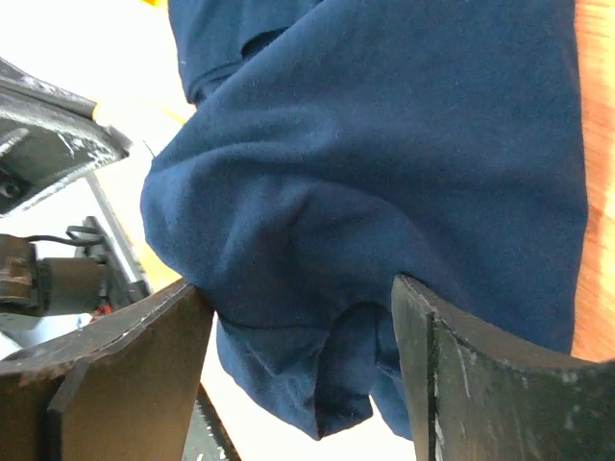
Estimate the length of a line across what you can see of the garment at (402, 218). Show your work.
Physical size ≈ 16.1 cm
Opposite edges: (144, 221), (586, 216)
Apparent size = √((586 - 144)² + (221 - 216)²) = 442 px
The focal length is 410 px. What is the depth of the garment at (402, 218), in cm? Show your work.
Distance = focal length × physical size / apparent size = 410 × 16.1 / 442 = 14.9 cm
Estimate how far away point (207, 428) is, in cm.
33.2
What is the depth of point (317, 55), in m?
0.14
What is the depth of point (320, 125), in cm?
14.1
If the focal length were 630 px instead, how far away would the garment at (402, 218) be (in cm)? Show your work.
Distance = focal length × physical size / apparent size = 630 × 16.1 / 442 = 22.9 cm
